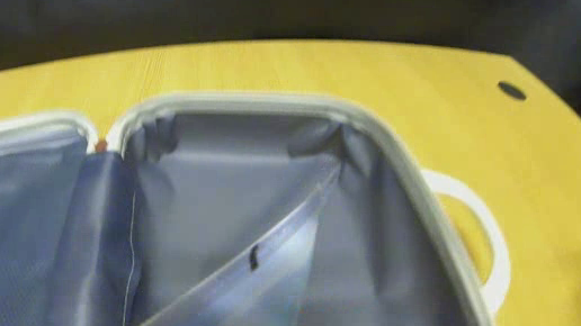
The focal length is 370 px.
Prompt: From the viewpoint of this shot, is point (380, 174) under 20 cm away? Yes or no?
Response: No.

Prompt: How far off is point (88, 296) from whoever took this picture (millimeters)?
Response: Roughly 140 mm from the viewpoint.

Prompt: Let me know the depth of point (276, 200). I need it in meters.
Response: Around 0.277 m.

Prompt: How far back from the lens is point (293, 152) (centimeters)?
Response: Point (293, 152) sits about 30.5 cm away.

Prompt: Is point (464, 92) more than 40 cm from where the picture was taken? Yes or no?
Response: Yes.

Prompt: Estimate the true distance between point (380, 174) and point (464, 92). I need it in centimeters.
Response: The distance is about 30.8 cm.

